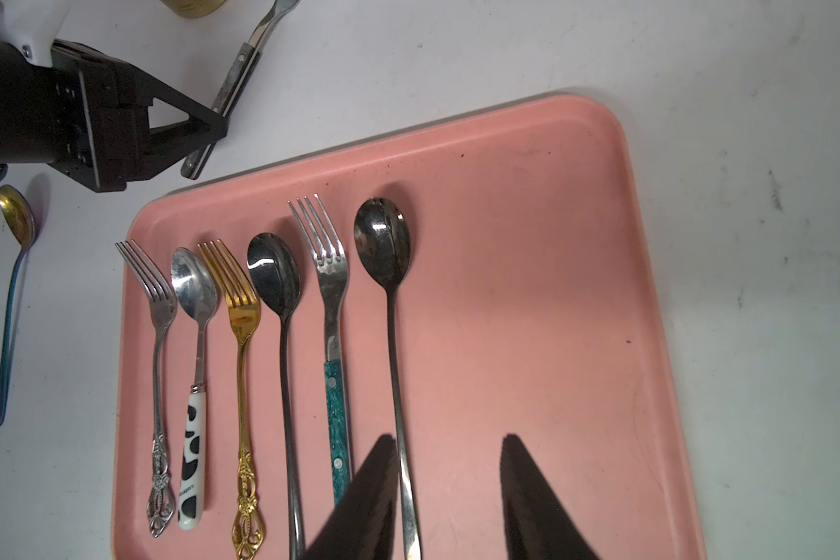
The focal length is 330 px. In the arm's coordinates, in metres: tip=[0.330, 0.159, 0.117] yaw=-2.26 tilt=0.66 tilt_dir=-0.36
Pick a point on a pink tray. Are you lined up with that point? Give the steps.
Pink tray: pixel (531, 338)
Spot straight below the gripper: (490, 385)
Offset right in the image ≈ 0.025 m
Offset up in the image ≈ 0.027 m
Image right, in the arm's axes = (cos(yaw), sin(yaw)) = (cos(-2.26), sin(-2.26)) = (-0.636, -0.772)
Image up, in the arm's axes = (-sin(yaw), cos(yaw)) = (0.772, -0.636)
Move = offset right · image right + offset up · image up = 0.025 · (-0.636, -0.772) + 0.027 · (0.772, -0.636) = (0.005, -0.036) m
Goal = tip + move = (0.330, 0.159) + (0.005, -0.036) = (0.335, 0.123) m
Distance to move = √(0.005² + (-0.036)²) = 0.036 m
Lined up (within 0.02 m)? 0.036 ≥ 0.02, so no
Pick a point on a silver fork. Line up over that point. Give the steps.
Silver fork: pixel (163, 304)
Spot straight below the gripper: (490, 385)
Offset right in the image ≈ -0.264 m
Offset up in the image ≈ 0.047 m
Image right, in the arm's axes = (cos(yaw), sin(yaw)) = (cos(-2.26), sin(-2.26)) = (-0.636, -0.772)
Image up, in the arm's axes = (-sin(yaw), cos(yaw)) = (0.772, -0.636)
Move = offset right · image right + offset up · image up = -0.264 · (-0.636, -0.772) + 0.047 · (0.772, -0.636) = (0.204, 0.174) m
Goal = tip + move = (0.330, 0.159) + (0.204, 0.174) = (0.534, 0.333) m
Distance to move = √(0.204² + 0.174²) = 0.268 m
Lined up to begin with (within 0.02 m)? 0.268 ≥ 0.02, so no
